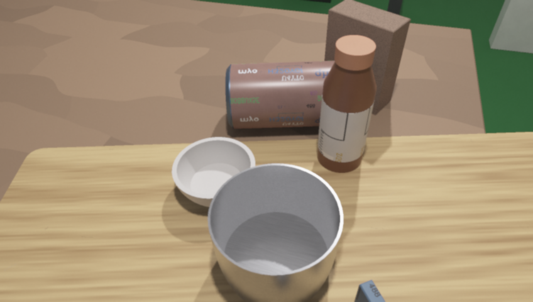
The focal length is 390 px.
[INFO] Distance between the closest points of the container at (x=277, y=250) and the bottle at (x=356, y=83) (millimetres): 62
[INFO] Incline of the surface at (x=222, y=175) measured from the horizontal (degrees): 0
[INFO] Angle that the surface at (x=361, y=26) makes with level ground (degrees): 90
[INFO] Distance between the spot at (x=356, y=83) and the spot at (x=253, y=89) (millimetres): 107
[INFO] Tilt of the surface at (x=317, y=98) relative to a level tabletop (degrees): 60
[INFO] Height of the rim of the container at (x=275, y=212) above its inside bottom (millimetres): 55
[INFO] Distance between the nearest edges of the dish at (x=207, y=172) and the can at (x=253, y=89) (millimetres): 25
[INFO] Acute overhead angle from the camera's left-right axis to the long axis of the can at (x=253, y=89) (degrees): 1
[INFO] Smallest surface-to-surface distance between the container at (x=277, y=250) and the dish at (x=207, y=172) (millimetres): 12
